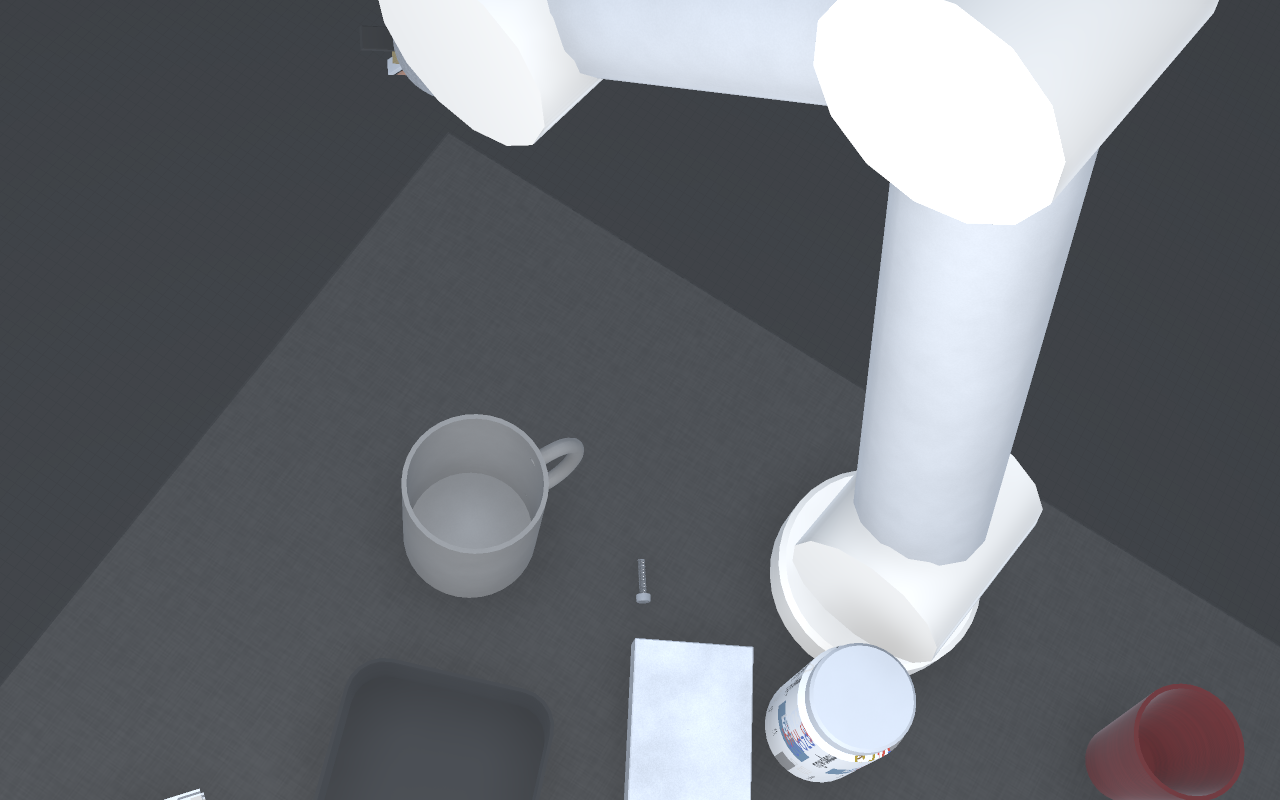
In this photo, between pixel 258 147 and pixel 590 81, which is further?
pixel 258 147

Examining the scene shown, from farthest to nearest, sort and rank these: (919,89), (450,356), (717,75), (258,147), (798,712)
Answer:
1. (258,147)
2. (450,356)
3. (798,712)
4. (717,75)
5. (919,89)

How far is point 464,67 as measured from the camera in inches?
27.85

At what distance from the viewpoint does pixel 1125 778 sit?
0.947 meters

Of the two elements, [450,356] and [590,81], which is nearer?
[590,81]

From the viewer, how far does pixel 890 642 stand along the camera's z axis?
3.043ft

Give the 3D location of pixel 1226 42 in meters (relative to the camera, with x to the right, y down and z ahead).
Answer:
(0.886, -0.540, 2.277)

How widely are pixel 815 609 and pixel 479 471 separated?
0.242m

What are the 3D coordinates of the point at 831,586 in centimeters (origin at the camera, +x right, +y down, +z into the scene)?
(11.8, 11.5, 92.7)

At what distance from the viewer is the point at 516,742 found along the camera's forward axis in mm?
960

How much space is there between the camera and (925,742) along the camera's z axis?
998mm

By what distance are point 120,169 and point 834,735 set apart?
56.12 inches

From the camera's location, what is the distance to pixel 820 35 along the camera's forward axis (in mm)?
551

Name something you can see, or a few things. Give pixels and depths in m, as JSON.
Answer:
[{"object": "bolt", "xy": [642, 584], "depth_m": 1.005}, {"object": "cup", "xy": [1171, 747], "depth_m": 0.991}]

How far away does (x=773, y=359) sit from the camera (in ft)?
3.562

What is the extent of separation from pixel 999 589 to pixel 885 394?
1.134 ft

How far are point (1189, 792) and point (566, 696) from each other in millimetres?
396

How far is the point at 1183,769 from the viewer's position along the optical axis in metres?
0.976
